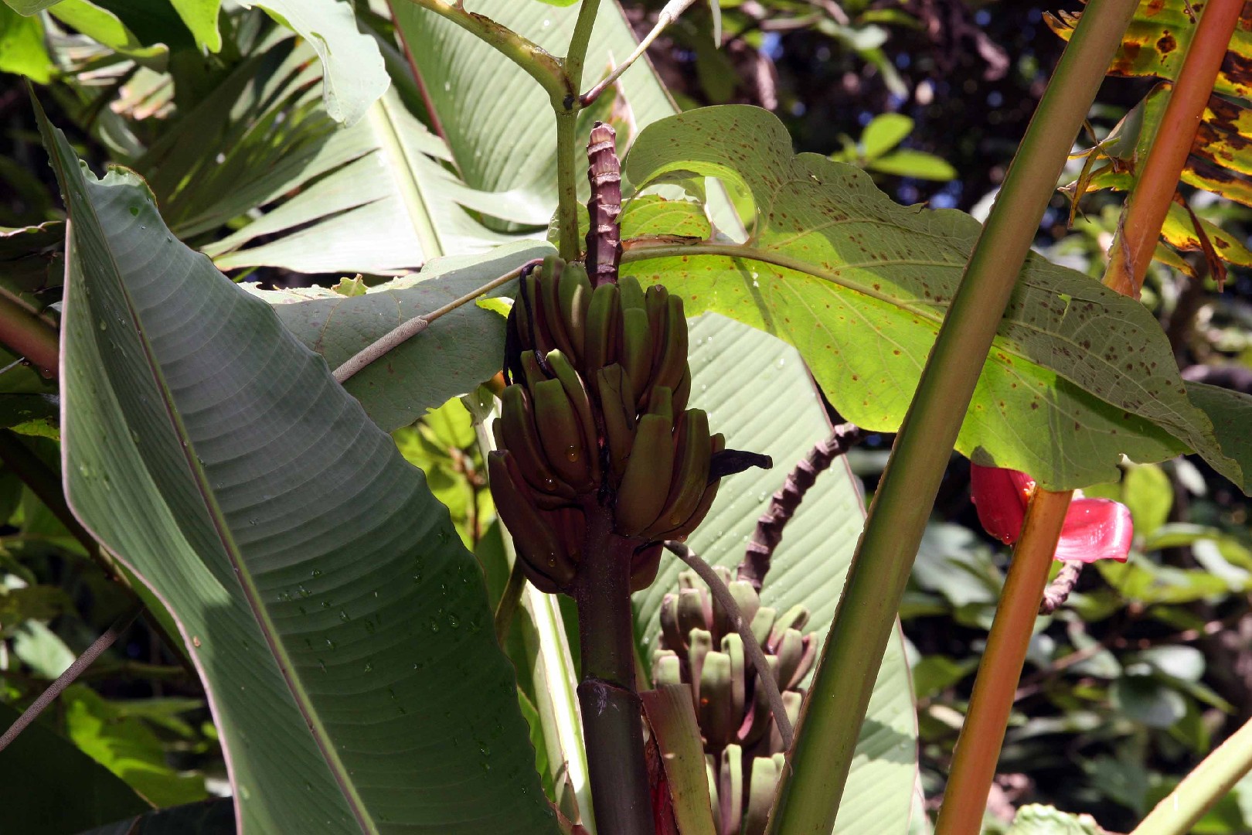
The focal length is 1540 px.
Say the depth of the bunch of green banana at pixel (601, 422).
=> Its depth is about 84.3cm.
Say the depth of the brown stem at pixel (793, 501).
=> Its depth is about 102.4cm.
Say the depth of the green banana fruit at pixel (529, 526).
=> Its depth is about 83.6cm.
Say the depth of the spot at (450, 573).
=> Its depth is about 80.0cm.
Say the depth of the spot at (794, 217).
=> Its depth is about 93.5cm.
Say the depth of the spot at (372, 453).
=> Its depth is about 79.3cm.
